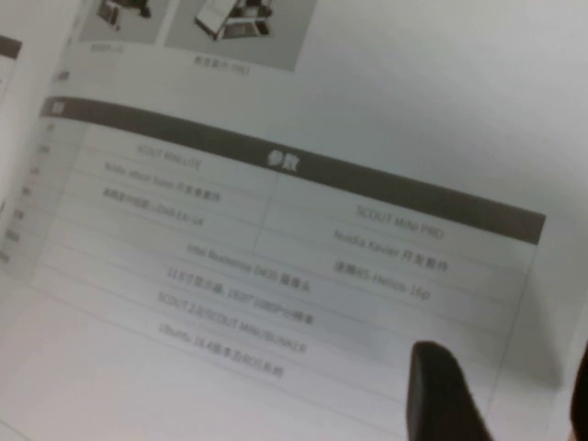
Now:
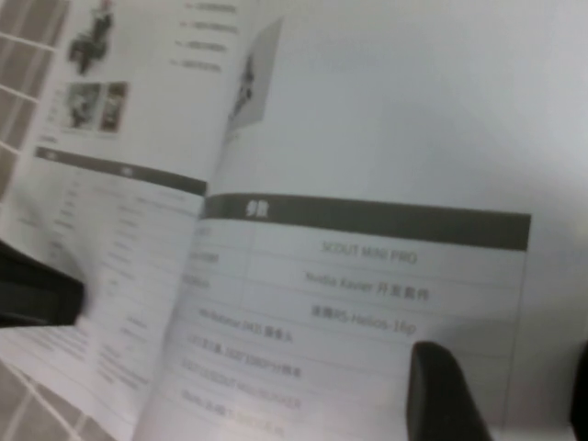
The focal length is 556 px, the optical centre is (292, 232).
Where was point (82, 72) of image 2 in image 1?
out of view
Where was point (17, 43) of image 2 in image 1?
out of view
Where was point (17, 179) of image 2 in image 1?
out of view
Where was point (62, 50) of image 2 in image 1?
out of view
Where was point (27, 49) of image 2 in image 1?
out of view
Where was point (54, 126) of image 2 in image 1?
out of view
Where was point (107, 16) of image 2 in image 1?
out of view
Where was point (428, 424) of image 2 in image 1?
on the gripper
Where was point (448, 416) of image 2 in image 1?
on the gripper
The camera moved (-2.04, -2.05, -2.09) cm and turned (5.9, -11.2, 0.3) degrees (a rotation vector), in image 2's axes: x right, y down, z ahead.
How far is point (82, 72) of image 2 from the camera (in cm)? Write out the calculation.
Match in image 1: out of view, so can't triangulate
Depth by eye ~ 32.6 cm
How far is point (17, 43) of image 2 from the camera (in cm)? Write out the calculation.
Match in image 1: out of view, so can't triangulate
Depth by eye ~ 37.8 cm
